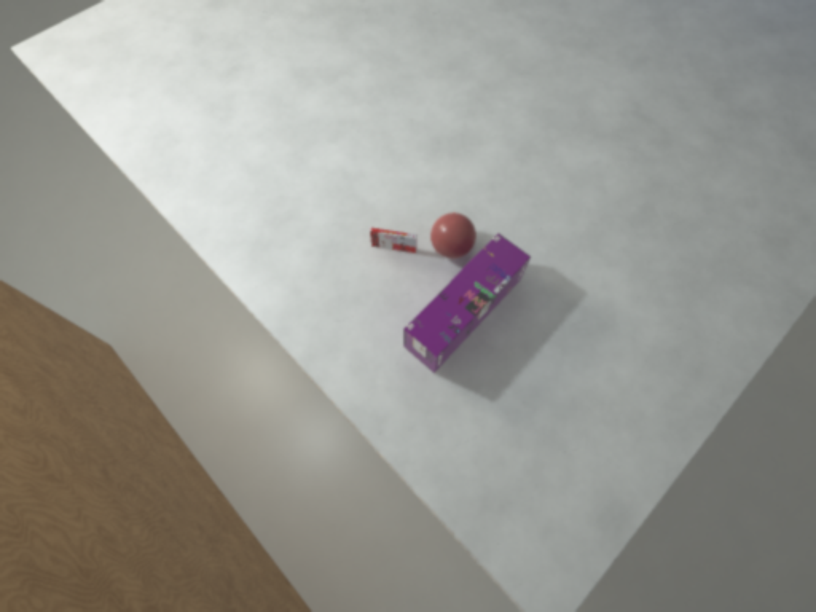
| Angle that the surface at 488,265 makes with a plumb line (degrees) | 90 |
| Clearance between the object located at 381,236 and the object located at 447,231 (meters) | 0.017 |
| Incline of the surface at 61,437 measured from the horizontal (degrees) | 90 |
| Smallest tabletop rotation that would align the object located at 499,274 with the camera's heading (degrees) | 43 |
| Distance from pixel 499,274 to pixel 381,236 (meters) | 0.155 |
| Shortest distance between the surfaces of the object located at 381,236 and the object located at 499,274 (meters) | 0.074 |
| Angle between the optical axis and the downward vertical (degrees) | 24 |
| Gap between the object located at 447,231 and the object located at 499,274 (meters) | 0.018 |
